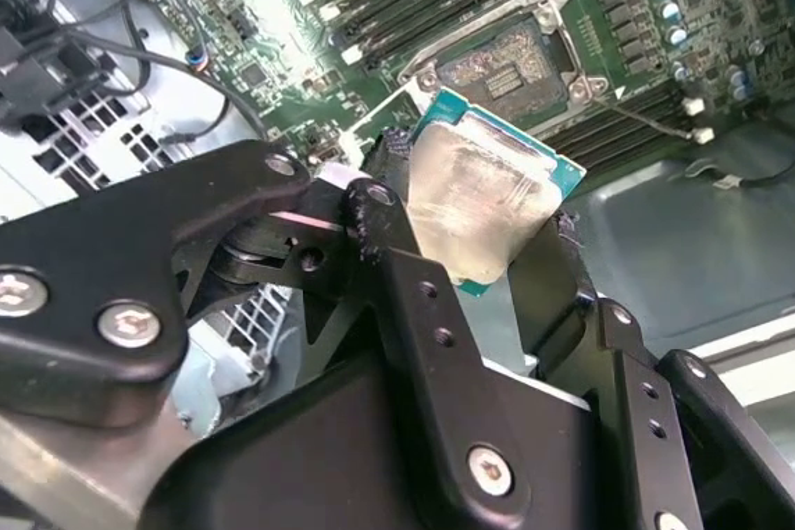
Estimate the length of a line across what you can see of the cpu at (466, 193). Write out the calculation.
Physical span ≈ 4.0 cm
Edge pixels: (408, 159), (534, 234)
Span in the image = √((534 - 408)² + (234 - 159)²) = 147 px
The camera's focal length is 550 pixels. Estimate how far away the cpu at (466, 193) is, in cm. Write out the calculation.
Depth = focal length × physical span / span in the image = 550 × 4.0 / 147 = 15.0 cm
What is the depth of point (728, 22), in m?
0.289
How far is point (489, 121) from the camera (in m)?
0.138
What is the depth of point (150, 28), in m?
0.308
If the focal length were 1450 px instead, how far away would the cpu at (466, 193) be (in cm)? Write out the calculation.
Depth = focal length × physical span / span in the image = 1450 × 4.0 / 147 = 39.5 cm
